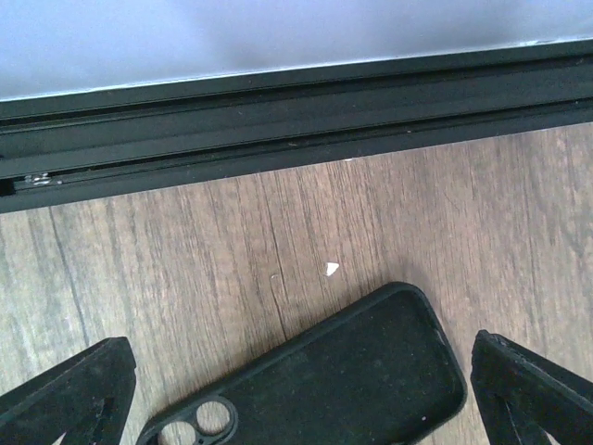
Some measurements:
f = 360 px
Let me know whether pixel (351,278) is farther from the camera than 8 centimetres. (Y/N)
Y

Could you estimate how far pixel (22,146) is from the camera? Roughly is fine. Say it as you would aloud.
eighteen centimetres

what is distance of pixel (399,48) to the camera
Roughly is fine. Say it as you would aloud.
twenty-two centimetres

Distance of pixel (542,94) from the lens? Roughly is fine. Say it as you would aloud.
twenty-three centimetres

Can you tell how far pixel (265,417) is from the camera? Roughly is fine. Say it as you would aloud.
seventeen centimetres

